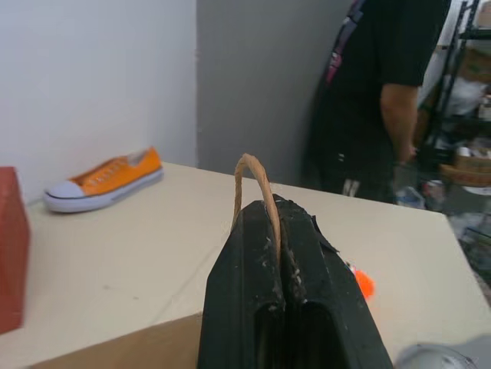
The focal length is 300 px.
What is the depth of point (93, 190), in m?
0.548
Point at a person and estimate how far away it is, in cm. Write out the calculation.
Position in the image: (383, 91)
Endpoints: (323, 79), (416, 102)
Span in the image = √((416 - 323)² + (102 - 79)²) = 96 px
Real span ≈ 26.2 cm
Depth = focal length × real span / span in the image = 300 × 26.2 / 96 = 81.9 cm
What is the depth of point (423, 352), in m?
0.250
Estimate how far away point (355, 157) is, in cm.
89.4
